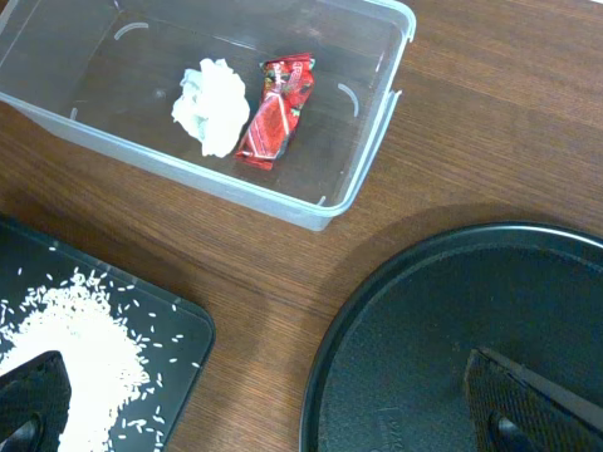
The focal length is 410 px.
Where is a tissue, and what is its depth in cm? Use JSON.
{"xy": [211, 107], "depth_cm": 36.9}
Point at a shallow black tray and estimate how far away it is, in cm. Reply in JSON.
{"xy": [533, 290], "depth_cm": 35.1}
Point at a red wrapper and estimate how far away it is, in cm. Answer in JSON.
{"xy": [287, 70], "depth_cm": 38.9}
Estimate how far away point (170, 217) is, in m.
0.385
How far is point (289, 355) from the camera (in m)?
0.348
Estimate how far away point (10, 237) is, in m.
0.382
